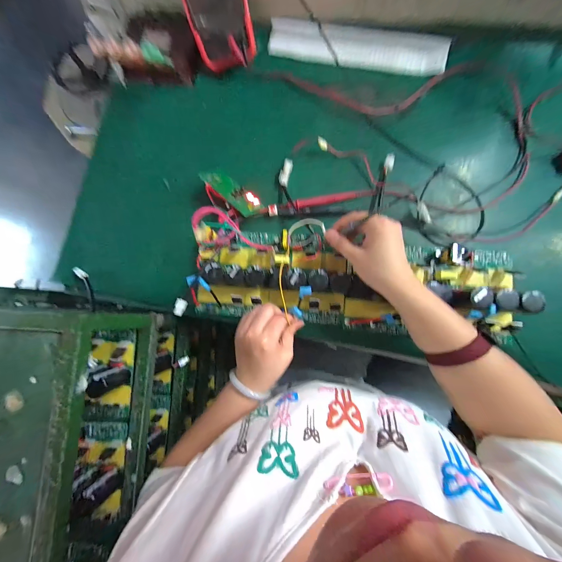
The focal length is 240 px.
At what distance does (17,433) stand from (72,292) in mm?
242

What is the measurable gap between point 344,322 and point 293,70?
46.2 centimetres

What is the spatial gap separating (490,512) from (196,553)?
9.07 inches

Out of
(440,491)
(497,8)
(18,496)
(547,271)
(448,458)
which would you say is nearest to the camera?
(440,491)

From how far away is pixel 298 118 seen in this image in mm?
447

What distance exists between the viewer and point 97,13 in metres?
0.74

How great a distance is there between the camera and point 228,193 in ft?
1.28

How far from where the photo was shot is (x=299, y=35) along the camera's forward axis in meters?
0.42

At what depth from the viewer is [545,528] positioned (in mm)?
190

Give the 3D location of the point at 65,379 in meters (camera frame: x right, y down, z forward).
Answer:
(-0.229, 0.104, 0.257)

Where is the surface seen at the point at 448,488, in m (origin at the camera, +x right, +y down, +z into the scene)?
(0.144, 0.178, 0.208)

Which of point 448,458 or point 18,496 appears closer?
point 448,458

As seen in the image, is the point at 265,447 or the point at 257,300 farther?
the point at 257,300

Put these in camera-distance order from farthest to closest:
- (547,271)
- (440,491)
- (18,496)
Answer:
(547,271)
(18,496)
(440,491)

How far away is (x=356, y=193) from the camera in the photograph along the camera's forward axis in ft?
1.31

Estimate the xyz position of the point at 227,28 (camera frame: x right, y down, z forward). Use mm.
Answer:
(-88, -412, 394)

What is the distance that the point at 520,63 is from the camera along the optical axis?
36.2 centimetres

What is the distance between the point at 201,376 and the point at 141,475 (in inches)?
9.74

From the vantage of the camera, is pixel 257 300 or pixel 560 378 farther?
pixel 560 378

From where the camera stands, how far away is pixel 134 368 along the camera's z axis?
0.38 m

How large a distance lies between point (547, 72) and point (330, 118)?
1.064ft

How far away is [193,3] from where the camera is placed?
14.51 inches

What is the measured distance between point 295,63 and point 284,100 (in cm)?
6.9
